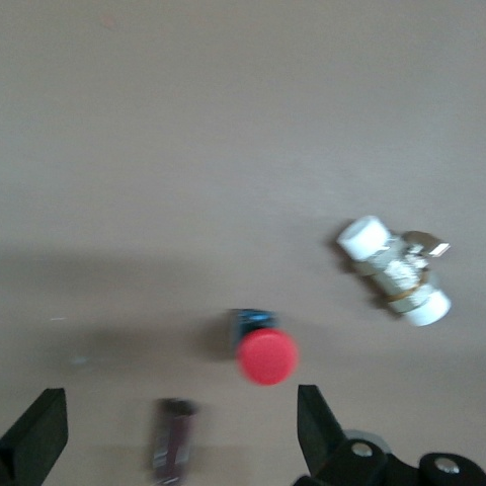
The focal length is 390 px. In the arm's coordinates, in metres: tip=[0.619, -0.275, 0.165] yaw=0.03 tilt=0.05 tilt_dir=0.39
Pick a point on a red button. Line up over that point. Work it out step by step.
Red button: at (267, 351)
Where the gripper would land: (186, 308)
Error right in the picture ≈ 0.054 m
Error up in the picture ≈ -0.015 m
Picture right, in the arm's axes = (cos(yaw), sin(yaw)) = (cos(0.03), sin(0.03)) = (1.000, 0.030)
Picture up, in the arm's axes = (-sin(yaw), cos(yaw)) = (-0.030, 1.000)
Move = error right * picture right + error up * picture up = 0.054 * (1.000, 0.030) + (-0.015) * (-0.030, 1.000) = (0.054, -0.013) m
New position = tip + move = (0.619, -0.275) + (0.054, -0.013) = (0.673, -0.288) m
Distance to move = sqrt(0.054^2 + (-0.013)^2) = 0.056 m
Already lined up (within 0.02 m)? 0.056 >= 0.02, so no
